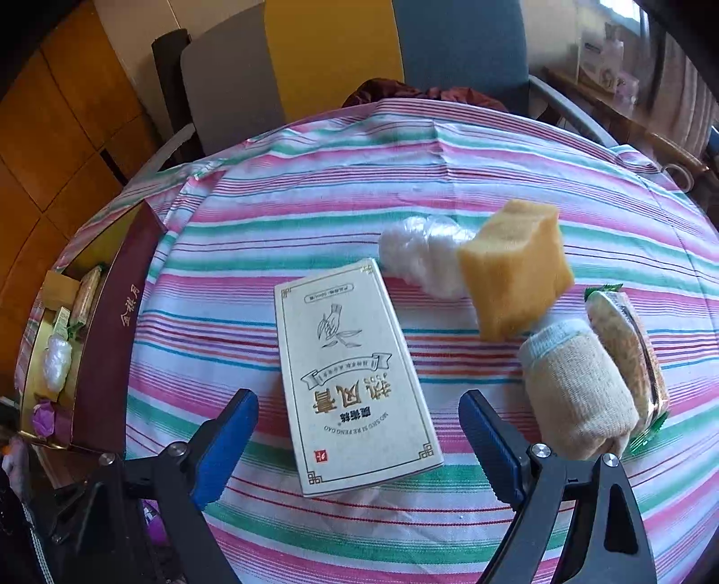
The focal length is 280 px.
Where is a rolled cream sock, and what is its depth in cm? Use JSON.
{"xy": [575, 387], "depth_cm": 9.2}
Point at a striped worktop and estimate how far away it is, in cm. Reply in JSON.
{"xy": [315, 216], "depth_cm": 22.7}
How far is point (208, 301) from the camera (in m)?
0.20
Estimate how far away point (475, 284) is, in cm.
13.1
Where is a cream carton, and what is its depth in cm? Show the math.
Location: (353, 378)
Edges: (285, 398), (411, 359)
Size in the image = sqrt((411 - 285)^2 + (398 - 359)^2) = 132 px
Actual size ≈ 5.1 cm
Depth = focal length * actual size / size in the image = 280 * 5.1 / 132 = 10.8 cm
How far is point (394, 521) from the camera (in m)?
0.11
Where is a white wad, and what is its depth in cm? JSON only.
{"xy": [418, 261], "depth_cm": 15.8}
